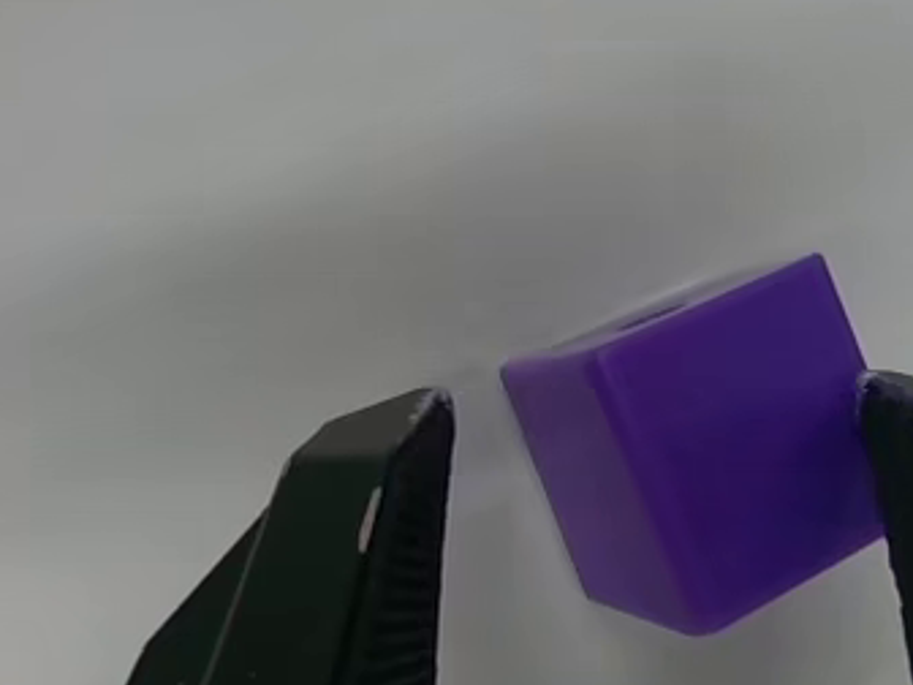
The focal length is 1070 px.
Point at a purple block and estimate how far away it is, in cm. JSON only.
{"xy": [713, 433], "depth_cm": 10.0}
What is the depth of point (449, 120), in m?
0.123
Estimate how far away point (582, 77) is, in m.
0.131
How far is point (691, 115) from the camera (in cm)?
13.6
